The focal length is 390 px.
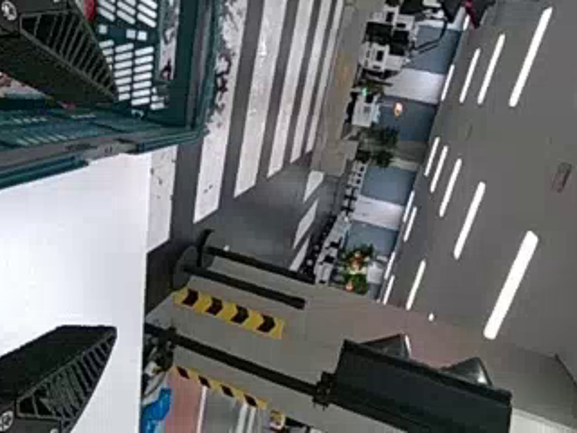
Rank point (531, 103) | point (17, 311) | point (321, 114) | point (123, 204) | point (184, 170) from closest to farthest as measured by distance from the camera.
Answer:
point (17, 311), point (123, 204), point (184, 170), point (531, 103), point (321, 114)

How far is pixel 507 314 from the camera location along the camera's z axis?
394.0 centimetres

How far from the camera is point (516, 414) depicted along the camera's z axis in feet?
7.58

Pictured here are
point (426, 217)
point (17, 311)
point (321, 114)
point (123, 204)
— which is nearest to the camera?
point (17, 311)

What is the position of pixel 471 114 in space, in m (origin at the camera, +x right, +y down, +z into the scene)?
(3.749, -2.102, 8.256)

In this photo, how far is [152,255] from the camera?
2268 mm

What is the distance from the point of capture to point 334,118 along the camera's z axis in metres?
6.95

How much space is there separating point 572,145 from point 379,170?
1078.7 centimetres

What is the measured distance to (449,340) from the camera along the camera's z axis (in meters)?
2.89

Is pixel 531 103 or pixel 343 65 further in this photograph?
pixel 343 65

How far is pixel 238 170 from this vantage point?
331.0cm

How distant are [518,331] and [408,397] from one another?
247.8 cm

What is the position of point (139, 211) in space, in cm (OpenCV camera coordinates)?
(-25.2, -0.8, 64.5)

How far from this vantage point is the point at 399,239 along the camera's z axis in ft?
45.31

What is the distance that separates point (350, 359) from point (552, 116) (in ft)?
12.78

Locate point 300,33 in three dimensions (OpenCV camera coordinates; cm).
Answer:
(11.2, -184.8, 393.6)

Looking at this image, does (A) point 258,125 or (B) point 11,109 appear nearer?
(B) point 11,109

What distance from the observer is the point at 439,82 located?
525.05 inches

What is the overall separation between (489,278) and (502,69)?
4.07 m

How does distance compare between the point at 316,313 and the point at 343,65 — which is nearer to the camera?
the point at 316,313

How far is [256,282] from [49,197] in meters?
2.92

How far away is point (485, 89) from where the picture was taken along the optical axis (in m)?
7.62

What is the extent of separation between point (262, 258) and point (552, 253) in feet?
10.23
